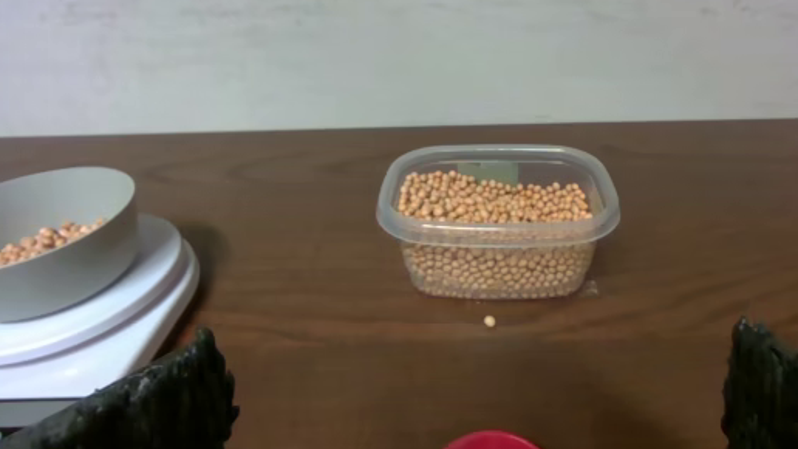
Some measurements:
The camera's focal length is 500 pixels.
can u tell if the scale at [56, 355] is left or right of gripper Left, I think.
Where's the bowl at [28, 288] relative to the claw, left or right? Easy: left.
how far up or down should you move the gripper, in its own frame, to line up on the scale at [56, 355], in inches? Shift 5.0 in down.
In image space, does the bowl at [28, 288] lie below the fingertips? No.
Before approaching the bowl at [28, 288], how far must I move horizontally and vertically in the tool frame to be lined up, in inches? Shift 9.4 in left and 3.2 in down.
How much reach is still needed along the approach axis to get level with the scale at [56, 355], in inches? Looks like 5.9 in.
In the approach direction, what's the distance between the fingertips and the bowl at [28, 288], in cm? Estimated 15.1 cm.
